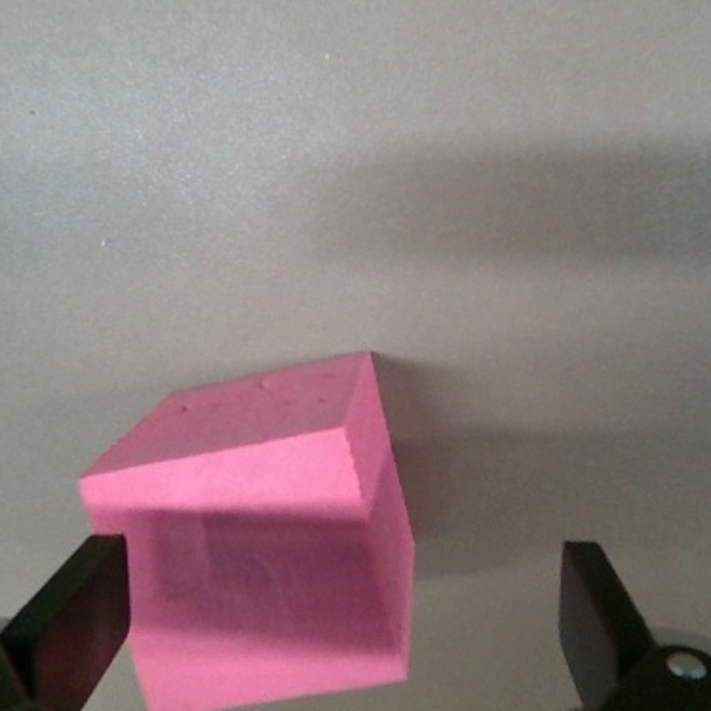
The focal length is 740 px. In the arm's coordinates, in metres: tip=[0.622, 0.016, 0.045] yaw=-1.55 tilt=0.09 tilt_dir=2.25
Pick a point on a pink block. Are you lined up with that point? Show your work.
Pink block: pixel (253, 493)
Going straight down, the gripper lands at: (345, 579)
Offset right in the picture ≈ -0.018 m
Offset up in the picture ≈ 0.023 m
Picture right, in the arm's axes = (cos(yaw), sin(yaw)) = (cos(-1.55), sin(-1.55)) = (0.021, -1.000)
Picture up, in the arm's axes = (-sin(yaw), cos(yaw)) = (1.000, 0.021)
Move = offset right × picture right + offset up × picture up = -0.018 × (0.021, -1.000) + 0.023 × (1.000, 0.021) = (0.023, 0.018) m
Goal = tip + move = (0.622, 0.016) + (0.023, 0.018) = (0.645, 0.034) m
Distance to move = √(0.023² + 0.018²) = 0.029 m
Lined up (within 0.02 m)? 0.029 ≥ 0.02, so no
